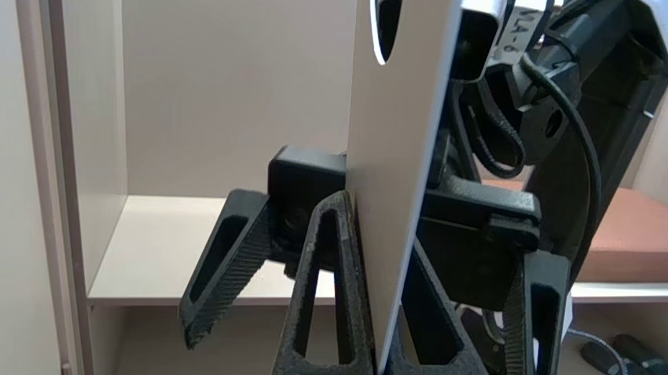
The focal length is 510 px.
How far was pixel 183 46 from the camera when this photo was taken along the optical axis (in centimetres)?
120.1

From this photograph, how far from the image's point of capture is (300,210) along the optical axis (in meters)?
0.219

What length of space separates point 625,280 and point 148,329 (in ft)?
3.826

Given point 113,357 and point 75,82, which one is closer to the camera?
point 75,82

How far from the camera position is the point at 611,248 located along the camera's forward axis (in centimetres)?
114.7

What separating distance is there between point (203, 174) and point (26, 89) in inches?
26.23

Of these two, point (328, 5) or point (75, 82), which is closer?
point (75, 82)

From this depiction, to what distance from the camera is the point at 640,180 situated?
62.38 inches

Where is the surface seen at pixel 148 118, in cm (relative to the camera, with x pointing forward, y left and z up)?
(123.8, 45.2, 16.6)

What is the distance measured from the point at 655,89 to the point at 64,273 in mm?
795

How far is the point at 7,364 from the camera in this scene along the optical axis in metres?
0.582

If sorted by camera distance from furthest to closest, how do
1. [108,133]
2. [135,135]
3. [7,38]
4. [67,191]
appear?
1. [135,135]
2. [108,133]
3. [67,191]
4. [7,38]

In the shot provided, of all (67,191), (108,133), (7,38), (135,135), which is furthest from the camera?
(135,135)

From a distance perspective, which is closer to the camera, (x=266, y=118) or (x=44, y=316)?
(x=44, y=316)

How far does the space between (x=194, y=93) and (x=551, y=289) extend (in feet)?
3.802

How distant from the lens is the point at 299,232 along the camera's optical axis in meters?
0.222

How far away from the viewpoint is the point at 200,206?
4.223 feet

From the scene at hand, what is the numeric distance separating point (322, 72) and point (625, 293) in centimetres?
86.5

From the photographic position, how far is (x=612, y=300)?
111.3 centimetres

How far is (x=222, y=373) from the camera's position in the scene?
119.8cm

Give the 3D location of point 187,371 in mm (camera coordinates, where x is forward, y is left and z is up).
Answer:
(1178, 352, -442)

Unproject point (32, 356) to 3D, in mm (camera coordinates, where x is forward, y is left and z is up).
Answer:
(672, 420, -235)

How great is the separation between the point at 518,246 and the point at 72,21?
30.51 inches
